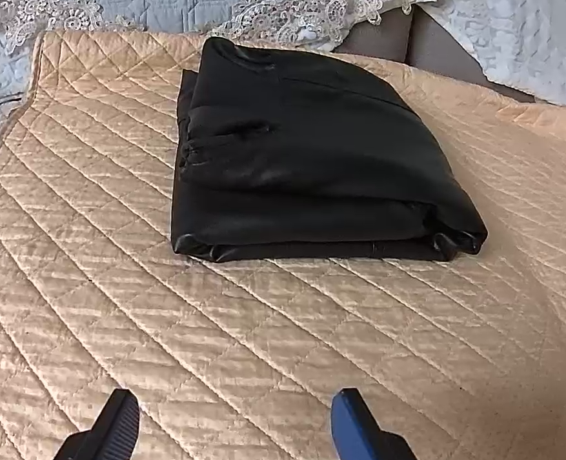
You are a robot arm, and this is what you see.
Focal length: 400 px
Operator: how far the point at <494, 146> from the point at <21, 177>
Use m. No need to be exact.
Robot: 0.54 meters
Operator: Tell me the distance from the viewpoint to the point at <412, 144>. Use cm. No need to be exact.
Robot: 29 centimeters
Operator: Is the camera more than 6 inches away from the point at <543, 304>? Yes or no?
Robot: yes
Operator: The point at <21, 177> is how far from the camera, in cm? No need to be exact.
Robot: 28 centimeters
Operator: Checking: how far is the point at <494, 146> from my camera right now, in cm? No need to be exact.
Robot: 47 centimeters
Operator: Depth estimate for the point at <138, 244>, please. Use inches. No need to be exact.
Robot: 9 inches
